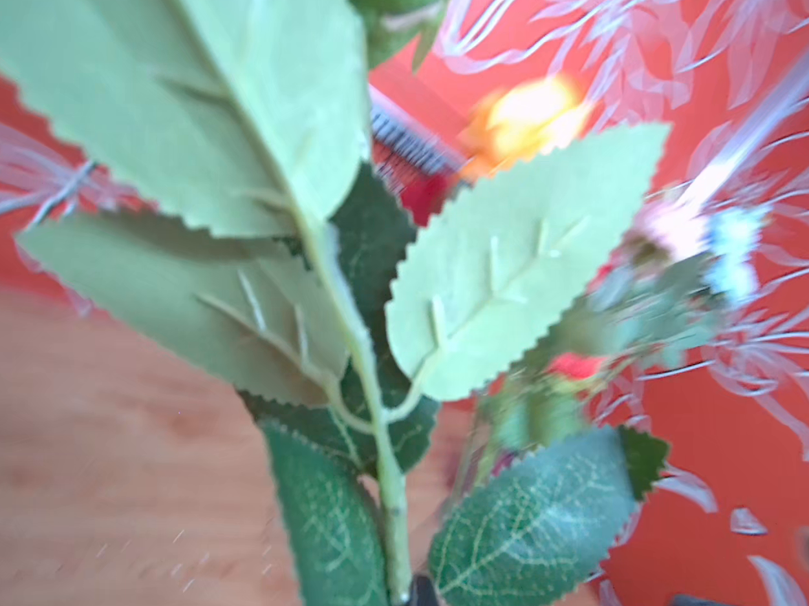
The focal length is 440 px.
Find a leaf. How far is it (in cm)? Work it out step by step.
Position in the image: (503, 258)
Edge pixels: (471, 188), (580, 292)
Apparent span = √((580 - 471)² + (292 - 188)²) = 151 px
Actual span ≈ 2.5 cm
Distance = focal length · actual span / apparent span = 440 · 2.5 / 151 = 7.3 cm
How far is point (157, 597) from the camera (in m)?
0.378
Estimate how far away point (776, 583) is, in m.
0.641
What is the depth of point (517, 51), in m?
0.577
